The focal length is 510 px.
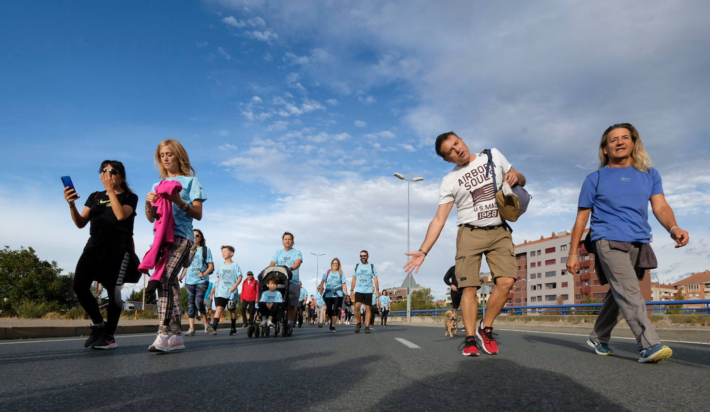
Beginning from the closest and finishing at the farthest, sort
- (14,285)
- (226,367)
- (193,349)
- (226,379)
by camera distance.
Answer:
1. (226,379)
2. (226,367)
3. (193,349)
4. (14,285)

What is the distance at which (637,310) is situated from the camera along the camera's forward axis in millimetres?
4312

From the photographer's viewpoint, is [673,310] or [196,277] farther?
[673,310]

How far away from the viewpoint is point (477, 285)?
4.85m

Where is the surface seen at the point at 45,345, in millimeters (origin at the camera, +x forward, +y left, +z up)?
(6316, 3836, -1728)

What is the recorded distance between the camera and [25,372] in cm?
366

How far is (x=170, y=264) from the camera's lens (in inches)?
203

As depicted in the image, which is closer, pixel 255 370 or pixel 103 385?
pixel 103 385

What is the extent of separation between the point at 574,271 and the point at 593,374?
1497 millimetres

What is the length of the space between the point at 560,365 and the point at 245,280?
9.65 meters

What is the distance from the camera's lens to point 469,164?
5.18m

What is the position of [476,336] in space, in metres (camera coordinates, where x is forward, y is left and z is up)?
(4.96, -1.18, -1.27)

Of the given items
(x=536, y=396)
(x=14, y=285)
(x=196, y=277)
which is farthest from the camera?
(x=14, y=285)

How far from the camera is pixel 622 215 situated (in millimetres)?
4625

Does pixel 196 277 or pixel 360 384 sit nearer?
pixel 360 384

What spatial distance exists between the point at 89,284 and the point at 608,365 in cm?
505

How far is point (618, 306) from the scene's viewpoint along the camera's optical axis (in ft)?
15.0

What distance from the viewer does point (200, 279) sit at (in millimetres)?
10898

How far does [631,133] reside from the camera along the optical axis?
16.0ft

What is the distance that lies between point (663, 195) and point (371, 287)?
900 centimetres

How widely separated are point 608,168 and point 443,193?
158 cm

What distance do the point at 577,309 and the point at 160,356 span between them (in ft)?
94.4

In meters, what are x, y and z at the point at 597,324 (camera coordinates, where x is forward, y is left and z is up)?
(5.14, -2.45, -1.19)
